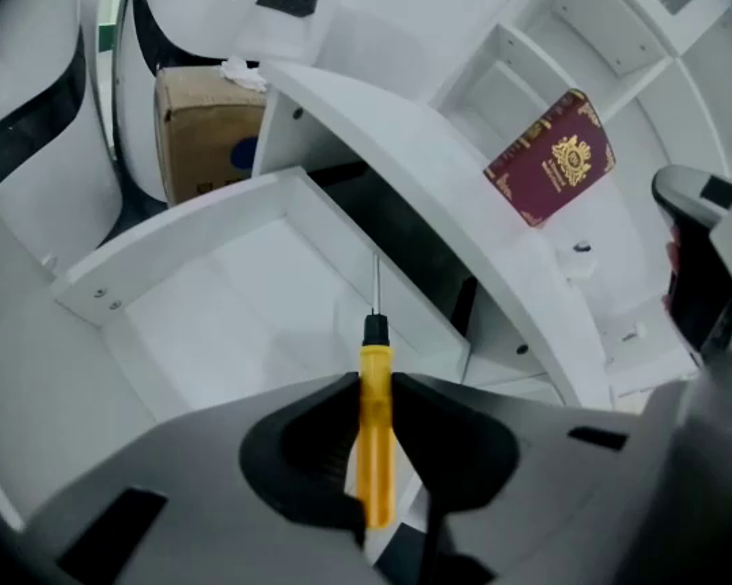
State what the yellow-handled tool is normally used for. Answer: Turning screws
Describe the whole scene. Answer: A gripper holds a yellow-handled screwdriver above an open, empty-looking white drawer. A dark red booklet with a gold emblem lies on the white furniture to the upper right, and a cardboard box with something white and crumpled on it is to the upper left. Another gripper is partly visible at the right edge.
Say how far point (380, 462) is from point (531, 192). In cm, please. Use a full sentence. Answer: The distance of point (380, 462) from point (531, 192) is about 45 cm.
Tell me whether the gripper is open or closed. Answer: The gripper is closed around an object.
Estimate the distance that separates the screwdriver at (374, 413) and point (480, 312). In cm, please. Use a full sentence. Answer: Measured in 3D, the distance from the screwdriver at (374, 413) to point (480, 312) is 29 cm.
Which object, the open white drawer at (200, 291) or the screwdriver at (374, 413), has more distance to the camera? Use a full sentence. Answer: Between the open white drawer at (200, 291) and the screwdriver at (374, 413), the one lying at greater depth is the open white drawer.
